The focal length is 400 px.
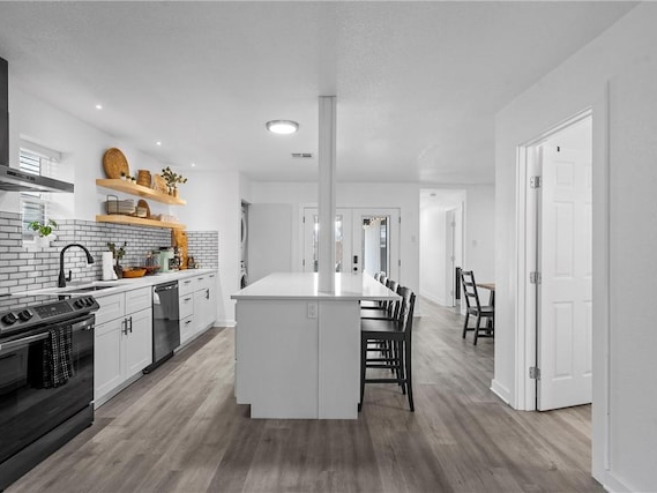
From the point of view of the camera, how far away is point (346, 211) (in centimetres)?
707

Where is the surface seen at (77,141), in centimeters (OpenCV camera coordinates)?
(-230, -96, 366)

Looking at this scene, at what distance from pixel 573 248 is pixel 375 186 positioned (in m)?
4.22

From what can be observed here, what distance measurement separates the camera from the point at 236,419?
2.86m

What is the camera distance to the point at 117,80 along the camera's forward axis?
9.12 feet

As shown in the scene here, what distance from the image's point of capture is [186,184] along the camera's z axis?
609 cm

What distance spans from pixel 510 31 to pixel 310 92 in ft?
4.57

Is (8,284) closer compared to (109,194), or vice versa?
(8,284)

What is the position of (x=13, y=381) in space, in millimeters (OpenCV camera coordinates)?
(-1670, 716, 2112)

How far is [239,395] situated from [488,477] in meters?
1.67

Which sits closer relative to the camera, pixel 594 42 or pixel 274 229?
pixel 594 42

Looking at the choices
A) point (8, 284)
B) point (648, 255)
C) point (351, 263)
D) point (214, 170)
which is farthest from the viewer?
point (351, 263)

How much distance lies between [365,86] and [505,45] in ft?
3.08

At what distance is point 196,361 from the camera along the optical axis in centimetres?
427

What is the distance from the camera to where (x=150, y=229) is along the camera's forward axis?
206 inches

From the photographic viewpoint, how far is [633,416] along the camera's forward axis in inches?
76.5

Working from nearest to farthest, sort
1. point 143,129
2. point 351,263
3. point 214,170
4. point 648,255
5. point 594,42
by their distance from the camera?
point 648,255
point 594,42
point 143,129
point 214,170
point 351,263

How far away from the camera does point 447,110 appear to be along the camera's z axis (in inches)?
134

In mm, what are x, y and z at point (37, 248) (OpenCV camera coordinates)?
(-2333, 19, 3197)

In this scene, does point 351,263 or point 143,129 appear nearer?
point 143,129

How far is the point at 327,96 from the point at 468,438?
2.61 metres

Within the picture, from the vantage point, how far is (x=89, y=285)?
3.42m

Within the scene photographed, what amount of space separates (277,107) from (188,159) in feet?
8.24
